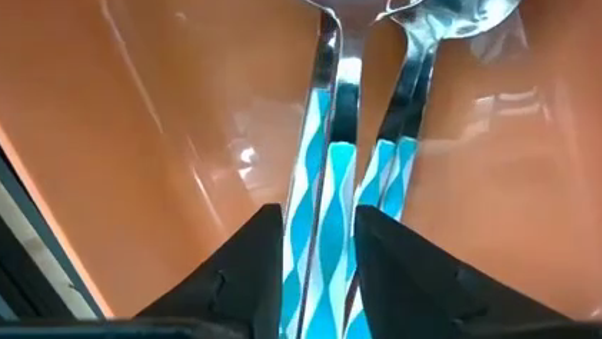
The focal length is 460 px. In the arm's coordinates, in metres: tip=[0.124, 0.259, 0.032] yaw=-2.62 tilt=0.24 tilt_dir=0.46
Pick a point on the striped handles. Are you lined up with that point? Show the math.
Striped handles: pixel (332, 218)
Spot straight below the gripper: (320, 221)
Error right in the picture ≈ 0.003 m
Error up in the picture ≈ 0.001 m
Picture right, in the arm's axes = (cos(yaw), sin(yaw)) = (cos(-2.62), sin(-2.62)) = (-0.867, -0.498)
Picture up, in the arm's axes = (-sin(yaw), cos(yaw)) = (0.498, -0.867)
Move = error right * picture right + error up * picture up = 0.003 * (-0.867, -0.498) + 0.001 * (0.498, -0.867) = (-0.002, -0.002) m
New position = tip + move = (0.124, 0.259) + (-0.002, -0.002) = (0.122, 0.257) m
Length of the move = sqrt((-0.002)^2 + (-0.002)^2) = 0.003 m
Lined up (within 0.02 m)? 0.003 < 0.02, so yes
